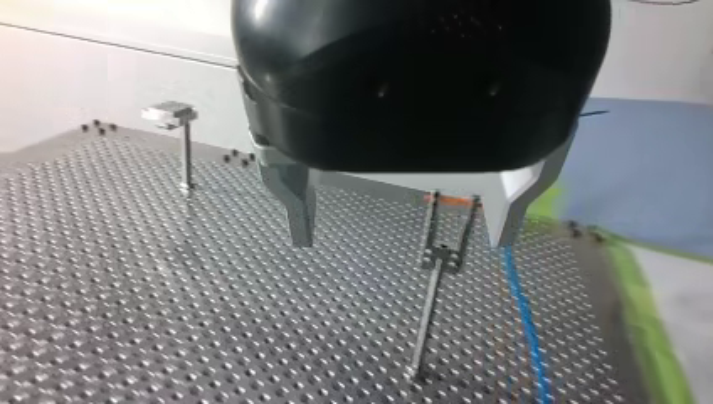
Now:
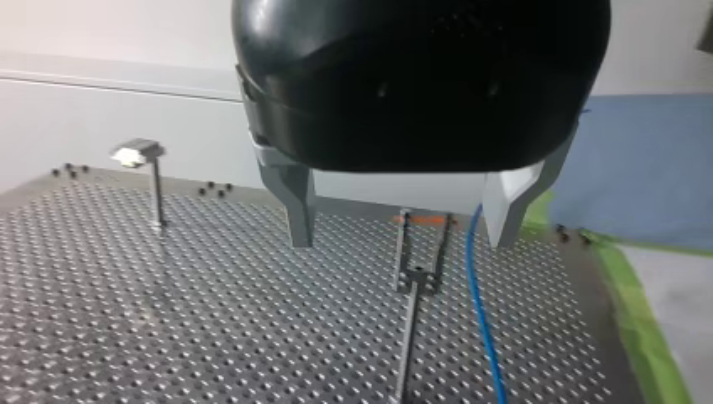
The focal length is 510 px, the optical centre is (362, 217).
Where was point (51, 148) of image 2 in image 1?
[73, 104]
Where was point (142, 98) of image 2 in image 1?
[167, 61]
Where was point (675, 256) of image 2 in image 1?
[683, 261]
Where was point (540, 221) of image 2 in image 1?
[551, 216]
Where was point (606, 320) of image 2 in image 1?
[613, 315]
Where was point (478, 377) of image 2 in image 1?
[490, 357]
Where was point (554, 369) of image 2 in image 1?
[562, 356]
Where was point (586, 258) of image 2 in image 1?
[596, 255]
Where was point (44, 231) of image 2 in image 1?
[76, 183]
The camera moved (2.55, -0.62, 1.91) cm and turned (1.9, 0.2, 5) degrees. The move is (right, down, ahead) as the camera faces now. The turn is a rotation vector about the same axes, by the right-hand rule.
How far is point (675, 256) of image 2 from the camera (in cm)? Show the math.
Same point in image 1: (683, 261)
Lens distortion: small
With the camera's turn undone = (683, 261) rotated by (-1.9, -0.2, -5) degrees = (685, 250)
Shift in x = 685 - 675 = 10 px
Pixels from centre = 685 - 362 = 323 px
Depth = (focal length * move right - pixels from centre * move ahead) / shift = (510 * 2.55 - 323 * 1.91) / 10 = (1300.5 - 616.93) / 10 = 683.57 / 10 = 68.4 cm
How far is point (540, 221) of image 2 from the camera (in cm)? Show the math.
Same point in image 1: (551, 216)
Lens distortion: small
With the camera's turn undone = (551, 216) rotated by (-1.9, -0.2, -5) degrees = (549, 217)
Shift in x = 549 - 540 = 9 px, too small to triangulate
Depth by eye: about 74.3 cm
